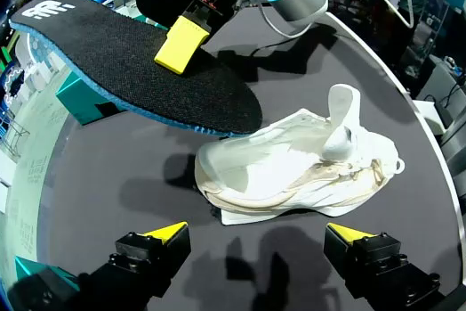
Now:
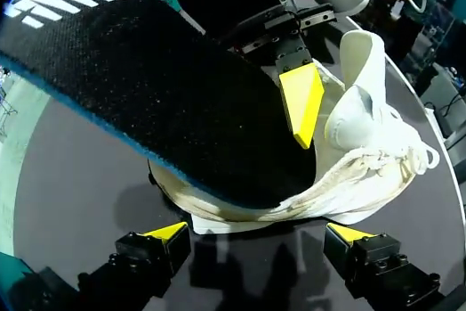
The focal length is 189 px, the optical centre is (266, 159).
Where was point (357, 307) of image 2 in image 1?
hidden
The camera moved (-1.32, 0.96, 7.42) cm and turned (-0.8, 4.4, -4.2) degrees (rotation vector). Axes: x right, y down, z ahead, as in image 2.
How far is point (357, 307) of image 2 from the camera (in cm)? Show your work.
Same point in image 1: hidden, so can't triangulate
Estimated depth ≈ 14.2 cm
